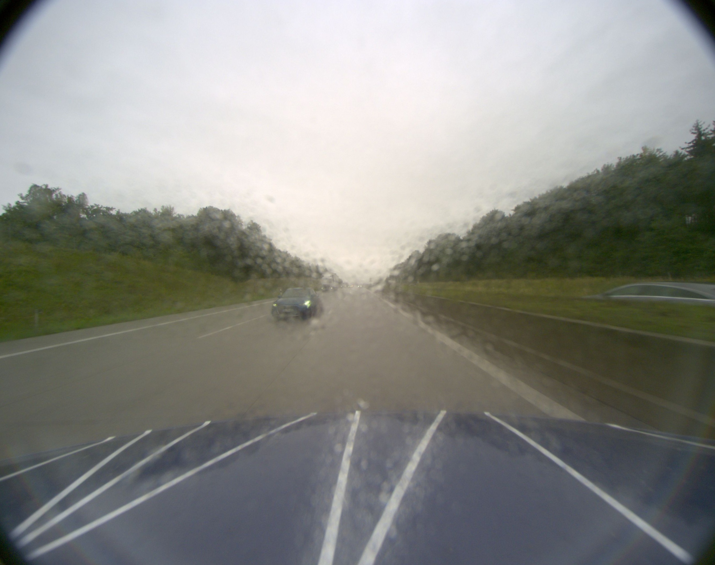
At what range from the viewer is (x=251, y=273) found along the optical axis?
223ft

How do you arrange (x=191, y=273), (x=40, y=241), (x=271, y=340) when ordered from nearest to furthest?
(x=271, y=340) < (x=40, y=241) < (x=191, y=273)

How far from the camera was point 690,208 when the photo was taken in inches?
1304

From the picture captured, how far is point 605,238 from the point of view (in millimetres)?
46470

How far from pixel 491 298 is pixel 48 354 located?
46.3 feet

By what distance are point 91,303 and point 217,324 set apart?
11.2 m

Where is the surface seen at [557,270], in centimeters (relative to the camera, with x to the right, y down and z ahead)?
(3974, -299, 5034)

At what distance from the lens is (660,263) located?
3053 centimetres

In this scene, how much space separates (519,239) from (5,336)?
8929 centimetres

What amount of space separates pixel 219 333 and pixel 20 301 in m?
13.2

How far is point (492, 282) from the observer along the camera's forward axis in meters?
52.4

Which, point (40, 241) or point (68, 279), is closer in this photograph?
point (68, 279)

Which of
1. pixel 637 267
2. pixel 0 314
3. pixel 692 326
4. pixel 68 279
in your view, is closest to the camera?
pixel 692 326

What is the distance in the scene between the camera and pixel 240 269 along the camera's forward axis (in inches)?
2655

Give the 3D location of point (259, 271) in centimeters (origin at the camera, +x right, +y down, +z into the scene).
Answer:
(-2812, -386, 7124)

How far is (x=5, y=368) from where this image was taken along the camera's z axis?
5.80m

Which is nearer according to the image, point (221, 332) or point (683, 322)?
point (683, 322)

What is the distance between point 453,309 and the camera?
8.00 m

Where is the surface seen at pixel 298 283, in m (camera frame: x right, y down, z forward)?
(-18.86, -0.54, 77.68)

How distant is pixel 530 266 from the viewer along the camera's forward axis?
61.9m

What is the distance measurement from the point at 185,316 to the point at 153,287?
1069 cm

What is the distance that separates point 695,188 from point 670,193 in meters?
2.55

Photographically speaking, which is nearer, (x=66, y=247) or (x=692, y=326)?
(x=692, y=326)
